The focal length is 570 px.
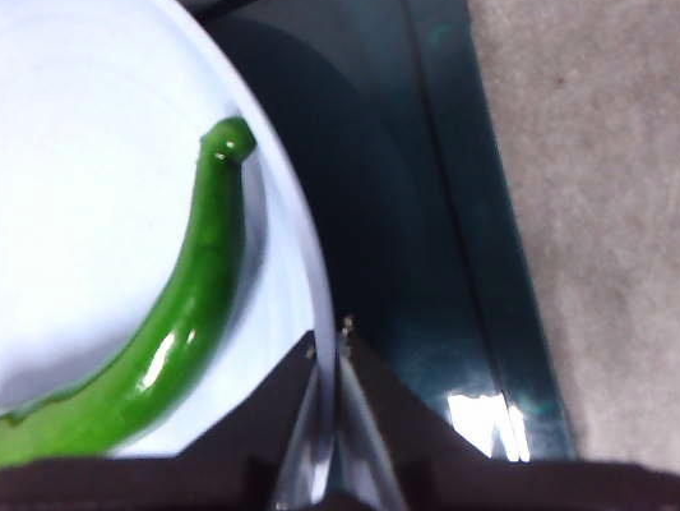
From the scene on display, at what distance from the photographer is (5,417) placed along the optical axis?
16.1 cm

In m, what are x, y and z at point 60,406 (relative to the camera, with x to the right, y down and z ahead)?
(-0.072, 0.039, 0.149)

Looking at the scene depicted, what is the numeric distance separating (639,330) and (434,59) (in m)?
0.077

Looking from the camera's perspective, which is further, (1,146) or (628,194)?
(1,146)

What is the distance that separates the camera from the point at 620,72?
0.126 metres

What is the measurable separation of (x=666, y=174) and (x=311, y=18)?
9.2 centimetres

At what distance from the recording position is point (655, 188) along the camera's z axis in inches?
4.97

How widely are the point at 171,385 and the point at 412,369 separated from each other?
60 mm

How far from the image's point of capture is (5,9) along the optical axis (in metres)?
0.151

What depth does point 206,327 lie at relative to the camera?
135 millimetres

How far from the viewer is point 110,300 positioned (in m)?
0.167

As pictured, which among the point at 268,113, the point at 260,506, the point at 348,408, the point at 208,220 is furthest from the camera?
the point at 268,113

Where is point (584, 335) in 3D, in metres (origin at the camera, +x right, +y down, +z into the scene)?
(0.057, 0.018, 0.135)

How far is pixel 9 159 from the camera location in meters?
0.172

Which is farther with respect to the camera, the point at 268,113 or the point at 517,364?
the point at 268,113

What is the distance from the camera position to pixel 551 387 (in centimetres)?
13.2

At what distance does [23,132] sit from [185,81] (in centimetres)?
6.4

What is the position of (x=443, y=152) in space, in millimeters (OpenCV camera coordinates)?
(25, -24, 136)

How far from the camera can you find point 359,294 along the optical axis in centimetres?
15.2

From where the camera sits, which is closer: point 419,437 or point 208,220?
point 419,437

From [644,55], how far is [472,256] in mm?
56

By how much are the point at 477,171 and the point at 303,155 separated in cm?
4.7

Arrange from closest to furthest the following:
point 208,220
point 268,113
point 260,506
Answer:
point 260,506
point 208,220
point 268,113
